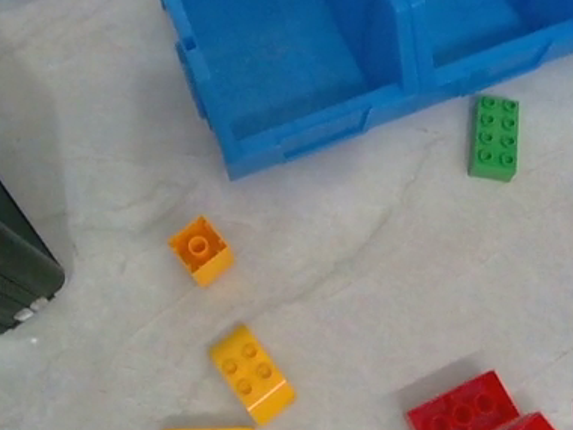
[request] In a horizontally flipped copy of this image, which side of the green brick at [498, 113] would the yellow lego at [240, 358] be on, left or right?
[reply] right
[request] If the yellow lego at [240, 358] should be pushed toward the green brick at [498, 113], do the fingers go on its right or left side in the camera image?
[reply] left
[request] Turn the image upside down: which of the yellow lego at [240, 358] or the green brick at [498, 113] would now appear lower?
[reply] the green brick
